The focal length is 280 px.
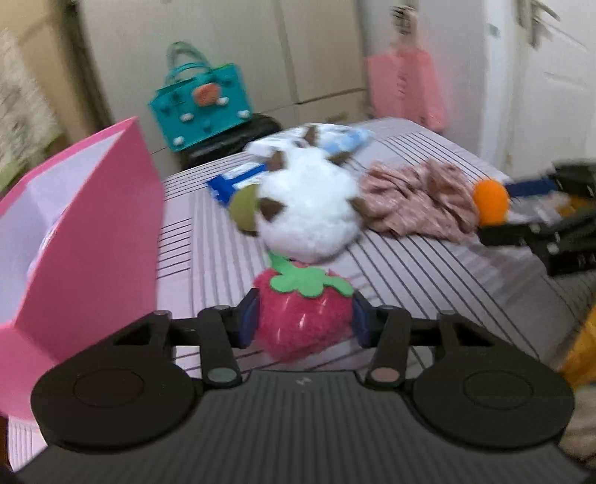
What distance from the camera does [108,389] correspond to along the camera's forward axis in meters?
0.044

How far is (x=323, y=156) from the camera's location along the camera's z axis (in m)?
0.194

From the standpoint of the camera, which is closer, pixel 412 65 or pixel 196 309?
pixel 196 309

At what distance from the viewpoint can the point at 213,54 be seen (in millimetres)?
818

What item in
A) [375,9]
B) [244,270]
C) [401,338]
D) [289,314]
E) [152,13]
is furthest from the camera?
[375,9]

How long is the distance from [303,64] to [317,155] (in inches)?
38.83

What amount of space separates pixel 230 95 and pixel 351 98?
600 mm

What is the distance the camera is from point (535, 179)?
0.575ft

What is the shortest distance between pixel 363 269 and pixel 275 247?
0.065m

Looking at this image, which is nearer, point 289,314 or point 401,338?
point 401,338

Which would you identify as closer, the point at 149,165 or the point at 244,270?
the point at 244,270

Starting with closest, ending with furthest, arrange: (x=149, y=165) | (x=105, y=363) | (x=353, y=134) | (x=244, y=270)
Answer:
(x=105, y=363) < (x=244, y=270) < (x=149, y=165) < (x=353, y=134)

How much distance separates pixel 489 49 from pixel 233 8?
839 mm

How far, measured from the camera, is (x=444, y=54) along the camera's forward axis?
63.5 cm

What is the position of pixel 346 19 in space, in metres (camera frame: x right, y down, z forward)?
(0.189, -0.879, 0.907)

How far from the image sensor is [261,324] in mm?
133

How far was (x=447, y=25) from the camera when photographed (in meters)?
0.559

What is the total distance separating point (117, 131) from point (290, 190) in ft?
0.794

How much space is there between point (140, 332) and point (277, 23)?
3.630 ft

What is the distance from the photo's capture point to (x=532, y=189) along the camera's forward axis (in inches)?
6.99

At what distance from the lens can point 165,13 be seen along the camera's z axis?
0.650 metres

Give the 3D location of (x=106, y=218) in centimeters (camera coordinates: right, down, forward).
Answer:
(-12.9, -0.7, 15.2)

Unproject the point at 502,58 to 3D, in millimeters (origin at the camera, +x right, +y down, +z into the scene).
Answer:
(553, -471, 500)
